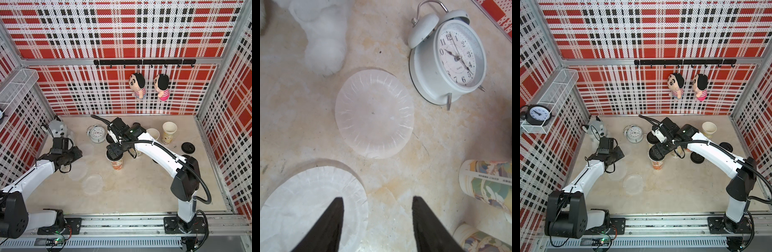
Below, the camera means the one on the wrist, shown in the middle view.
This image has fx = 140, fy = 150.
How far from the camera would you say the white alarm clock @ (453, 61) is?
8.7 inches
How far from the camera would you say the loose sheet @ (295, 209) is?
6.0 inches
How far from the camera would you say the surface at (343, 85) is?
7.4 inches
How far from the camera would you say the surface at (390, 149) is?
8.0 inches
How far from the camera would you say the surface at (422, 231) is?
3.1 inches
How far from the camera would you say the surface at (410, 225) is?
8.4 inches
